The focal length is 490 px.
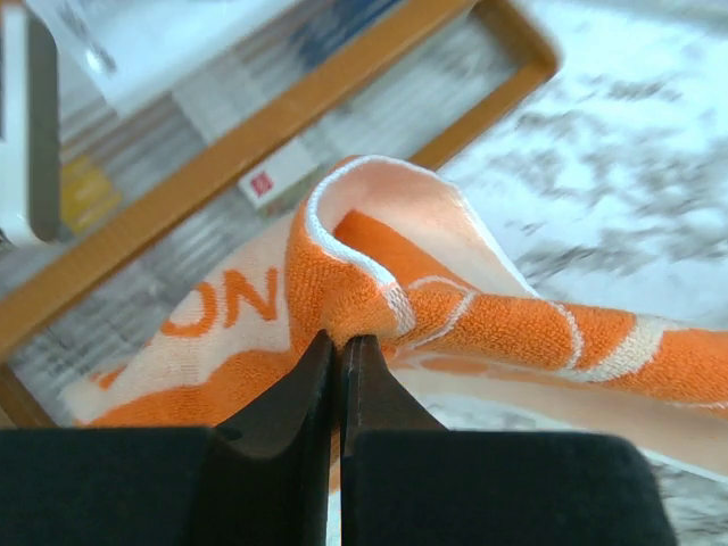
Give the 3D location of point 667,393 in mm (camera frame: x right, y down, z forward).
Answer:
(96, 38, 154)

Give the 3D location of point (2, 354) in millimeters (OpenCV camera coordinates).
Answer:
(-155, 35, 210)

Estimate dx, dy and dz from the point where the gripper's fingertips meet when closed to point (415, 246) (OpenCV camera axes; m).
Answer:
(0.025, -0.030, 0.032)

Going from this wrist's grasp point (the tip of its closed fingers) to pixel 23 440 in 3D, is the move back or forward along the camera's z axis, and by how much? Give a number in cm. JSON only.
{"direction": "back", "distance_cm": 11.6}

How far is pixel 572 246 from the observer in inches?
16.39

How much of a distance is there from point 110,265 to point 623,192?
0.407 metres

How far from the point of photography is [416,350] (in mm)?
157

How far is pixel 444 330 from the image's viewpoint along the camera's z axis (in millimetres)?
150

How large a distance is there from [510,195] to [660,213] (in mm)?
139

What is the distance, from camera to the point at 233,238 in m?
0.384

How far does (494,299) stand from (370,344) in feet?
0.151

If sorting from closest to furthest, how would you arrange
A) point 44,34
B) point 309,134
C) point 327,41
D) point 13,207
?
1. point 13,207
2. point 44,34
3. point 327,41
4. point 309,134

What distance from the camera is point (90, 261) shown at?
0.218m

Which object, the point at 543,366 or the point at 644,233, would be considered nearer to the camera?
the point at 543,366

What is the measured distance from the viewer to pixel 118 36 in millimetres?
236

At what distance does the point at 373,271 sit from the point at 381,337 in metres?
0.019

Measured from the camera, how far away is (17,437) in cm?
3.4

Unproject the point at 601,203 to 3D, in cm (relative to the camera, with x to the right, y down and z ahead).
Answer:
(20.6, -6.1, 42.6)

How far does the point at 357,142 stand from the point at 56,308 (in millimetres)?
264

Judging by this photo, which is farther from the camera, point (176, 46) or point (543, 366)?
point (176, 46)

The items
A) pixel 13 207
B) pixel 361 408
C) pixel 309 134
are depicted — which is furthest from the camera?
pixel 309 134

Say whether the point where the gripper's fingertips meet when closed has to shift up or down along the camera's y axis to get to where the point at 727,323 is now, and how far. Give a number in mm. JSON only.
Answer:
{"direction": "down", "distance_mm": 24}

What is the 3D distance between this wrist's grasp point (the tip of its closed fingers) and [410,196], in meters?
0.060

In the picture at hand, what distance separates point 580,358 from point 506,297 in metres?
0.029

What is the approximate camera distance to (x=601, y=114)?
0.440 m

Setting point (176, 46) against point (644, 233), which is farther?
point (644, 233)

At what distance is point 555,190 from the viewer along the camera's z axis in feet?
1.387
